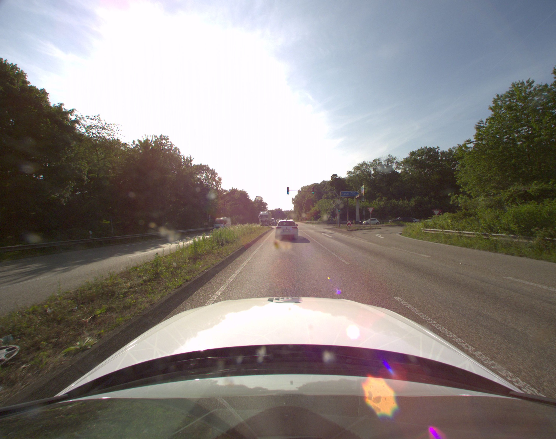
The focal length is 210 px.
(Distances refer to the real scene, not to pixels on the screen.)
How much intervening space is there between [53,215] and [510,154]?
37891 millimetres

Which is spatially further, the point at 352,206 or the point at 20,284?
the point at 352,206

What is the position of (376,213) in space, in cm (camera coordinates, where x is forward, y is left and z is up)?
(5961, -2700, 141)

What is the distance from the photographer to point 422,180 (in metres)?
67.2

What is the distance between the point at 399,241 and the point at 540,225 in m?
6.46

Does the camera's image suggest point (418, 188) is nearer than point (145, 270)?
No

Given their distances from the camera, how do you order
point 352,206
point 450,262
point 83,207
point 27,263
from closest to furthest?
1. point 450,262
2. point 27,263
3. point 83,207
4. point 352,206

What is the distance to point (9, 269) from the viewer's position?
8.22m

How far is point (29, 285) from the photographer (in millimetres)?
5345

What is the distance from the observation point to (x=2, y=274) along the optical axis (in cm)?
705

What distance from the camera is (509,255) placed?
859 centimetres

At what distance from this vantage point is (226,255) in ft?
26.0

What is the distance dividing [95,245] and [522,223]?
1061 inches

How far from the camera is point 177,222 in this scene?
3796 centimetres

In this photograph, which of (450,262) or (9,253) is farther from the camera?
(9,253)

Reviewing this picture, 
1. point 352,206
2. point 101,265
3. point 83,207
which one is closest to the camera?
point 101,265

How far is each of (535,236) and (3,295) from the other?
16.8 m

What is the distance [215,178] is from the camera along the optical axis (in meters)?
50.3

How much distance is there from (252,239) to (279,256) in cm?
649

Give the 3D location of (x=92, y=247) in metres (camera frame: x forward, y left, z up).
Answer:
(16.69, 15.18, -2.28)

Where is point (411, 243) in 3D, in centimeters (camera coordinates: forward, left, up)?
(1313, -819, -155)

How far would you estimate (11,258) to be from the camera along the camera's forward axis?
11552mm

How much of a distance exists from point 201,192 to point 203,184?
9065 mm
